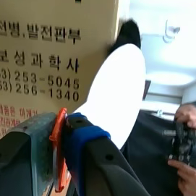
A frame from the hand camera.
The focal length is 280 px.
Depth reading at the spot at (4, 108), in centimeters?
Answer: 18.2
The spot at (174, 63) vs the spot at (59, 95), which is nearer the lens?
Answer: spot at (59, 95)
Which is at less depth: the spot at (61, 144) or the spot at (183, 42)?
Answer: spot at (61, 144)
